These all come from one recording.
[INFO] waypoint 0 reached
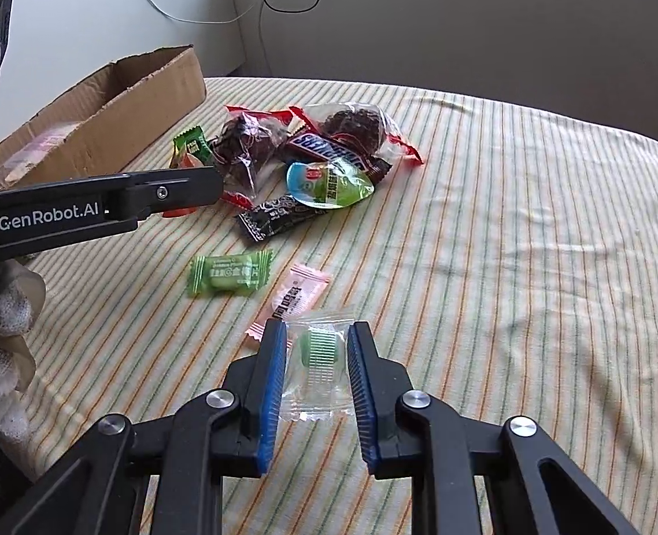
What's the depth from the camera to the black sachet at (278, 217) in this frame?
20.5 centimetres
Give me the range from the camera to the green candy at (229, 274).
18.4 centimetres
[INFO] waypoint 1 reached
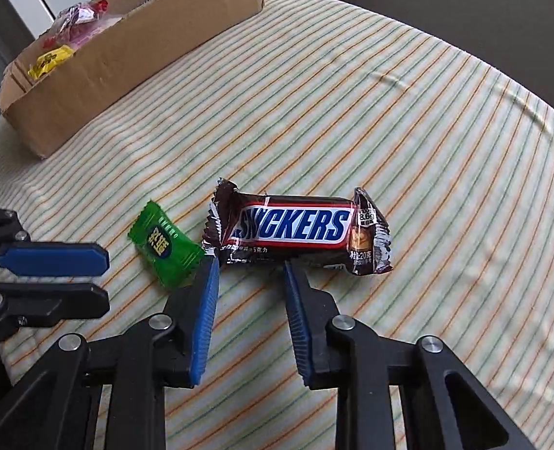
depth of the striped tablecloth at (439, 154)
14.6 centimetres
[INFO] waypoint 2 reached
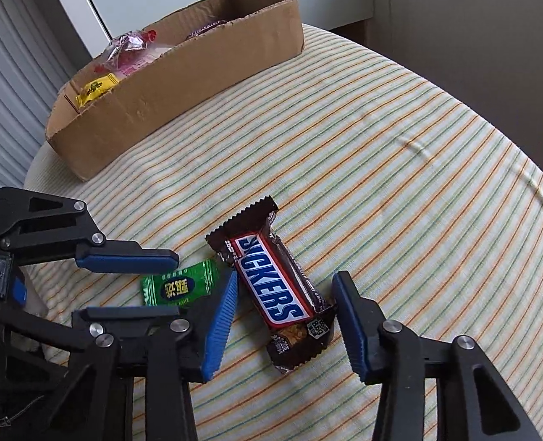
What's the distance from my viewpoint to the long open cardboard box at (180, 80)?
17.7 centimetres
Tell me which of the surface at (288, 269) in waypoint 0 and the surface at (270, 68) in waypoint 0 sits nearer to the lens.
the surface at (288, 269) in waypoint 0
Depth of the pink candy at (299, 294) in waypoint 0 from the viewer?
17.3 centimetres
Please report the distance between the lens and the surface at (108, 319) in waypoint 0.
17.5 centimetres
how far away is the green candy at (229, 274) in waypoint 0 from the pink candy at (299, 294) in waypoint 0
4.1 centimetres
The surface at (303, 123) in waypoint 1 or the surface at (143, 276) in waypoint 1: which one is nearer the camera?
the surface at (143, 276) in waypoint 1
